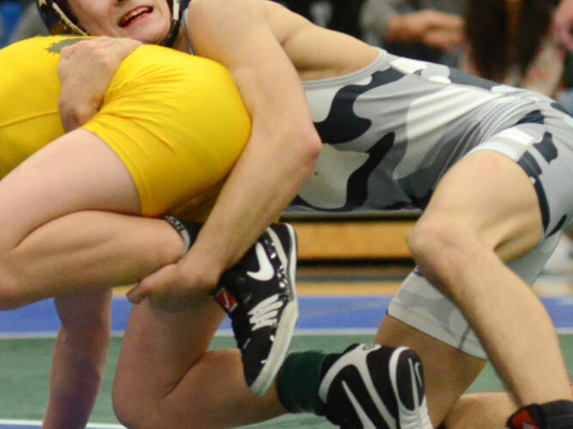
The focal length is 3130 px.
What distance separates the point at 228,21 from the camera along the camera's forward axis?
17.4ft

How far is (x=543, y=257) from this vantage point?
17.7 ft

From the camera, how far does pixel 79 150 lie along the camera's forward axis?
4954 millimetres

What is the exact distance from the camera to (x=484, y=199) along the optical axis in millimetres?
4832

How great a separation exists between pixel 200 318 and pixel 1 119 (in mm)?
559

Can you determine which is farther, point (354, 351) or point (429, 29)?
point (429, 29)

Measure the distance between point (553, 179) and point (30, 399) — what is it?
2.95 meters

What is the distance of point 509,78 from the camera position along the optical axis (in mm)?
13453

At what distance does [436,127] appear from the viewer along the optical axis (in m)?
5.34

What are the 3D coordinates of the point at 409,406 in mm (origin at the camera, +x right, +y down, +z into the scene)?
(189, 297, 4827)

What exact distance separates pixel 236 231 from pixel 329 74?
0.50 m

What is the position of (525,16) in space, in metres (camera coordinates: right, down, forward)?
(1.02, -0.84, 13.37)

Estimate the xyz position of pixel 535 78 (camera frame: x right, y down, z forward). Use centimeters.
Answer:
(106, -58, 1342)

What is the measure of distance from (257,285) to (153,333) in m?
0.50

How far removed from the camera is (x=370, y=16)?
14379 millimetres

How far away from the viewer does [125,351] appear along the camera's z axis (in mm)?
5587

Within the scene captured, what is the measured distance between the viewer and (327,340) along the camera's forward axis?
9.34 meters

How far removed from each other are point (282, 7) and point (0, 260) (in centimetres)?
84

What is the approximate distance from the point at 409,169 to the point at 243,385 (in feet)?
1.54

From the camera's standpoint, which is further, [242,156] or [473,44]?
[473,44]

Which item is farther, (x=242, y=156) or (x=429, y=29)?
(x=429, y=29)
